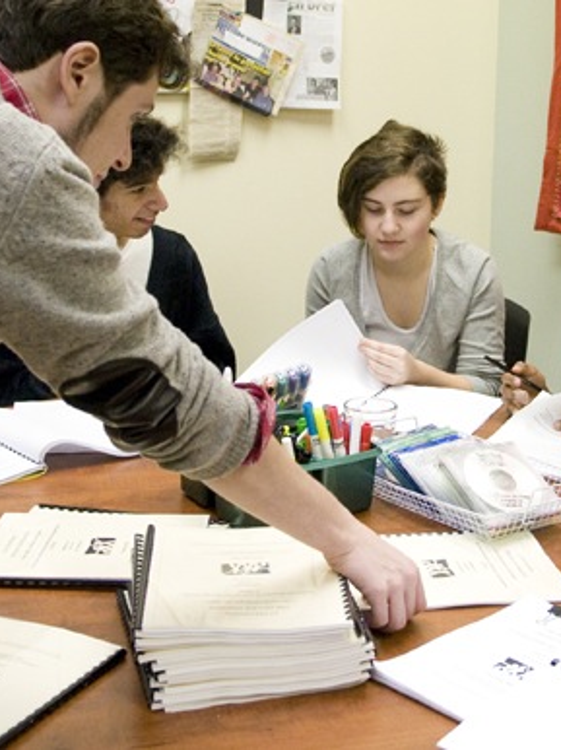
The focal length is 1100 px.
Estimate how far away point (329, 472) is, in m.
1.541
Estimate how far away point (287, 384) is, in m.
1.914
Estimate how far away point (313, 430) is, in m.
1.619
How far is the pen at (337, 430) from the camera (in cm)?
165.8
